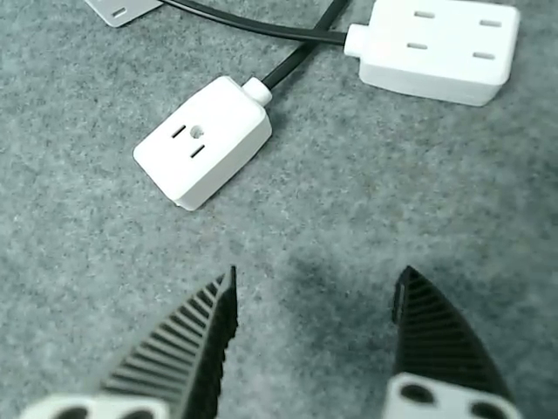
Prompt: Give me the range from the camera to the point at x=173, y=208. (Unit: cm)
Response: ~16.8 centimeters

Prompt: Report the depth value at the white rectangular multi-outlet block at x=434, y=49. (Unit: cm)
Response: ~13.7 centimeters

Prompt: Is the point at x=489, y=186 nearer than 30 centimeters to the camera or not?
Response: yes

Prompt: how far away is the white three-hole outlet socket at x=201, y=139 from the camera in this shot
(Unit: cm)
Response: ~14.9 centimeters

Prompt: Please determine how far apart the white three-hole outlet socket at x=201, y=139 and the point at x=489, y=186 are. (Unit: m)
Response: ~0.106 meters

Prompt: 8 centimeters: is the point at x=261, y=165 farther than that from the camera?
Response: yes

